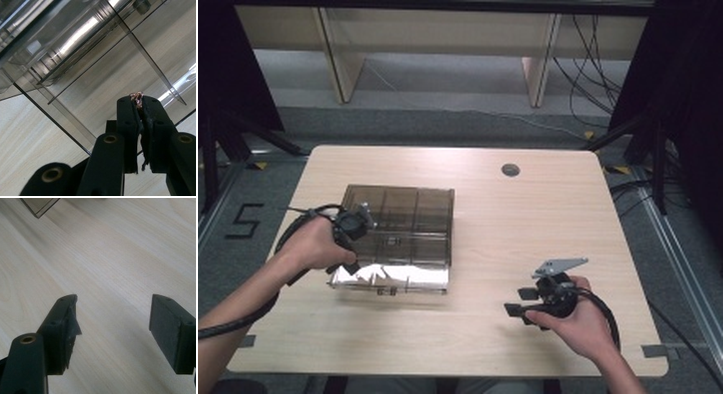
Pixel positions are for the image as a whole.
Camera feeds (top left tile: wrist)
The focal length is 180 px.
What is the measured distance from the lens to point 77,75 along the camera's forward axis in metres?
0.170

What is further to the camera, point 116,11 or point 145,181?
point 145,181

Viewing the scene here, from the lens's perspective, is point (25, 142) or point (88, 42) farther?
point (25, 142)

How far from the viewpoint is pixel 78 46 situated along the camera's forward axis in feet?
0.540

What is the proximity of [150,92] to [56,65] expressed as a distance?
93mm

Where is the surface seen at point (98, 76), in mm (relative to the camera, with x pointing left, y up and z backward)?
(-1, 20, -168)

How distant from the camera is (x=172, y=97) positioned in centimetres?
16.5

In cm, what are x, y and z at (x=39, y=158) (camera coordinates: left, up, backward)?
(5.9, -6.1, -19.0)

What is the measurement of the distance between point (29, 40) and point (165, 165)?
7.6cm

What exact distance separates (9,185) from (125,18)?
206mm

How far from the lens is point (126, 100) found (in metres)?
0.109

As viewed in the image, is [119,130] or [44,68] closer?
[119,130]

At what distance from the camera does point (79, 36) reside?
0.535 ft

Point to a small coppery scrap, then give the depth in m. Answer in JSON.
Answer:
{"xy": [137, 96], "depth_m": 0.119}

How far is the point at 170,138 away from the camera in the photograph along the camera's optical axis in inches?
2.75

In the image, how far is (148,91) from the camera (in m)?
0.166

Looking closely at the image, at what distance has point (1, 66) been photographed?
0.071m

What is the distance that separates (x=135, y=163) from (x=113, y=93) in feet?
0.318
